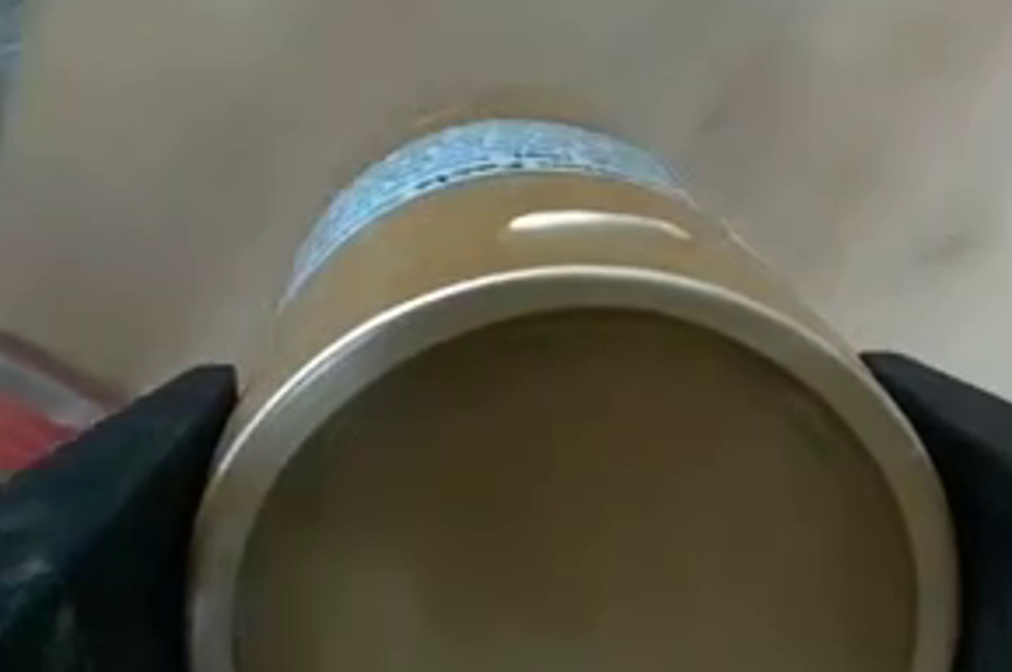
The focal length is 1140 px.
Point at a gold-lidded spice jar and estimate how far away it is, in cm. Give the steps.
Location: (569, 519)
Endpoints: (211, 474), (936, 474)
Size in the image = 936 - 211 = 725 px
Physical size ≈ 5.1 cm
Depth = focal length · physical size / size in the image = 1140 · 5.1 / 725 = 8.0 cm
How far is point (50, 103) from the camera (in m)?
0.247
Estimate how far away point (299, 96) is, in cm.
24.5
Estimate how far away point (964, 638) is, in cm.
8.6
